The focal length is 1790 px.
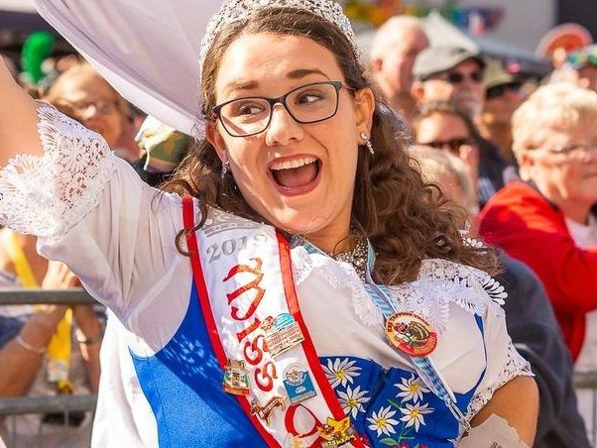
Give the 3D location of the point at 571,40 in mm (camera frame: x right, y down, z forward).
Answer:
(2410, -1623, 16093)

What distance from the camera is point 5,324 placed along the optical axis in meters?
4.58

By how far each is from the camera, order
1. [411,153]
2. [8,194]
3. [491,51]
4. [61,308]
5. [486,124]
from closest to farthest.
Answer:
1. [8,194]
2. [411,153]
3. [61,308]
4. [486,124]
5. [491,51]

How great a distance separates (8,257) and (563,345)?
1.48 metres

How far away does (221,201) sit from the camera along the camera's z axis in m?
3.11

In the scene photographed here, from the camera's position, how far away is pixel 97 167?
2.90 metres

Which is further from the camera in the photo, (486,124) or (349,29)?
(486,124)

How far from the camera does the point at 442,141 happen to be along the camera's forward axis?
6.38 m

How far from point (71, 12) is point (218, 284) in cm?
57

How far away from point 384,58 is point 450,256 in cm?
407

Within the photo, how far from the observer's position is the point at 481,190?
21.3ft

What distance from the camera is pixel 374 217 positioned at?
3171 millimetres

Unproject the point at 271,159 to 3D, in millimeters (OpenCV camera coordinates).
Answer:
(-46, -109, 3016)

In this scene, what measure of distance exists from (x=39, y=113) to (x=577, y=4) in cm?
3155

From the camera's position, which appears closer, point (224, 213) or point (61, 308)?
point (224, 213)

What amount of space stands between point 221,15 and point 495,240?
7.20 feet

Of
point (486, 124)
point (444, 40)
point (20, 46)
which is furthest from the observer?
point (20, 46)

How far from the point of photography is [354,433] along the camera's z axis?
9.58 feet

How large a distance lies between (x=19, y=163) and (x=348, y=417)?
0.68m

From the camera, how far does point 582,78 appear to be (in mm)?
10279

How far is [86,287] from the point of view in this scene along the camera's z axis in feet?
9.94

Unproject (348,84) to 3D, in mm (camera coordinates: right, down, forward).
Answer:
(86, -240, 3114)
